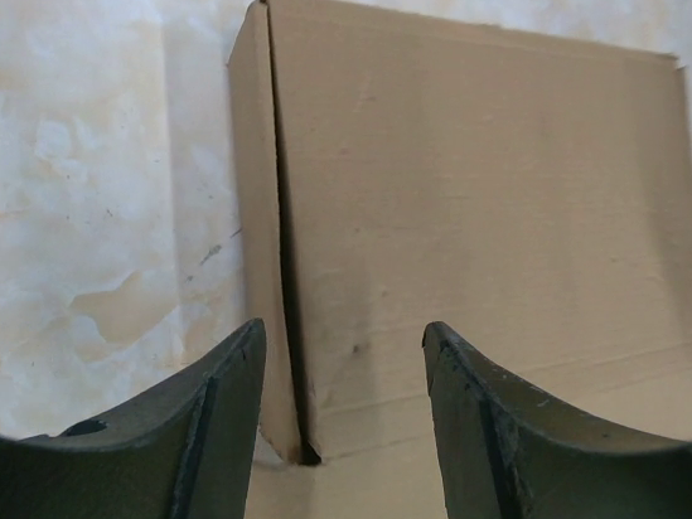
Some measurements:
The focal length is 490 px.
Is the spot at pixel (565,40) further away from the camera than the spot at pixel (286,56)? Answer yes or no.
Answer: yes
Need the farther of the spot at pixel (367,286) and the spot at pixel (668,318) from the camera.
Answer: spot at pixel (668,318)
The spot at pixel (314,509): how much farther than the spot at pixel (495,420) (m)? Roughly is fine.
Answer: 0.10
